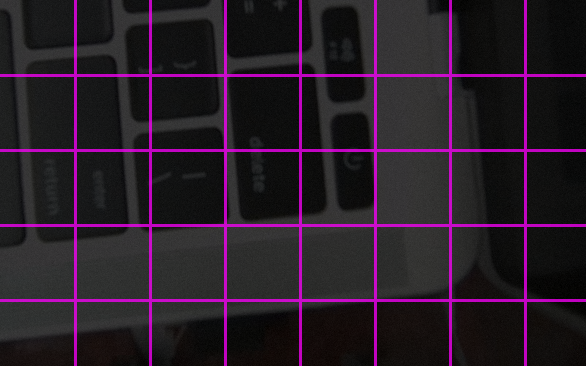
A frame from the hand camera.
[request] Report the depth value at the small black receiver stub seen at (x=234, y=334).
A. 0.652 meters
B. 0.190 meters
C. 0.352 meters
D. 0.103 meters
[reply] D.
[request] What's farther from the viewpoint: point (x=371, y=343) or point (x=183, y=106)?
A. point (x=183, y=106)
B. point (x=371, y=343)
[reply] B.
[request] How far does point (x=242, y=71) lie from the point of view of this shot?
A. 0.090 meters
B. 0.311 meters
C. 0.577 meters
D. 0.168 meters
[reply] A.
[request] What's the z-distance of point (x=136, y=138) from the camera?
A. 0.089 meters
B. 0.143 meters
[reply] A.
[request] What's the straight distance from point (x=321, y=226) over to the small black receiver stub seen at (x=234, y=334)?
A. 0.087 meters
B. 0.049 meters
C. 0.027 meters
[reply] C.
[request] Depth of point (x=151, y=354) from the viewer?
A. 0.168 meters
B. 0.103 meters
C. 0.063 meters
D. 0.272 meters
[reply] B.
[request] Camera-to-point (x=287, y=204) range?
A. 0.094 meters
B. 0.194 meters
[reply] A.
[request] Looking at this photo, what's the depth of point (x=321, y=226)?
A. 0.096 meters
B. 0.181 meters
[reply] A.
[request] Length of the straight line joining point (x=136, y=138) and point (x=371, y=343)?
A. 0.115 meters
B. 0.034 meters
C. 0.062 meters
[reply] C.
